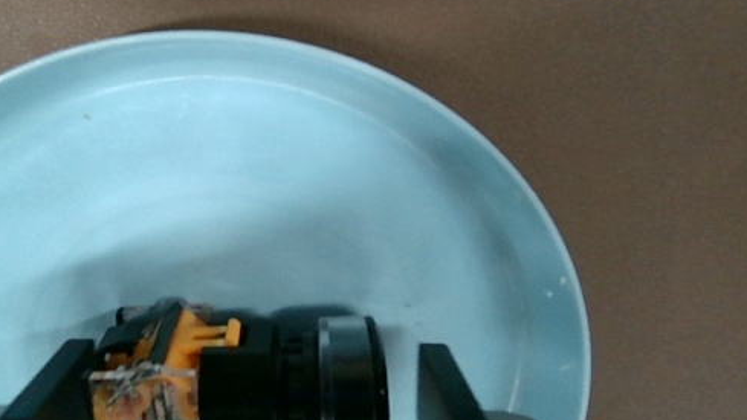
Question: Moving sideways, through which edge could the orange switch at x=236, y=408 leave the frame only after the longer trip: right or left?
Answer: right

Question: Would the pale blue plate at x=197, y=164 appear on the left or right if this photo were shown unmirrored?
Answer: left

